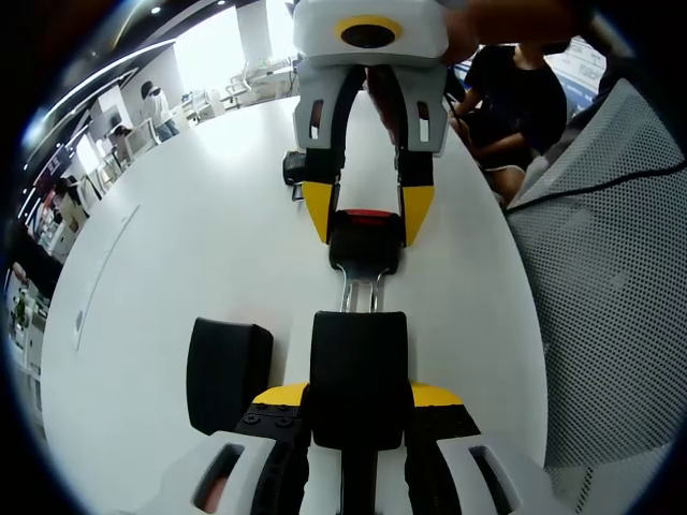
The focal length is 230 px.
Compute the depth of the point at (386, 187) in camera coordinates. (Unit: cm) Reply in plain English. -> It's about 21.6 cm away.
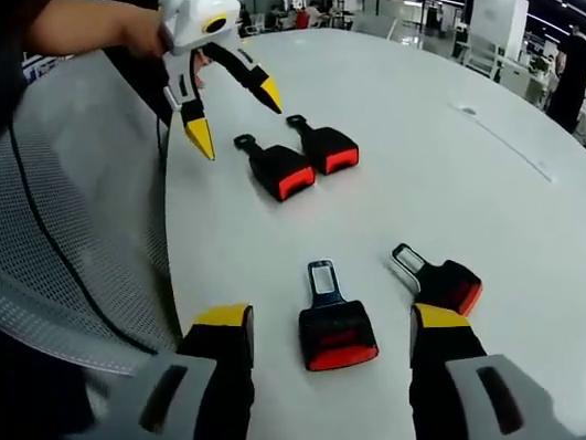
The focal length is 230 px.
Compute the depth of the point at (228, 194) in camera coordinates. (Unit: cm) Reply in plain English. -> It's about 27.6 cm away.
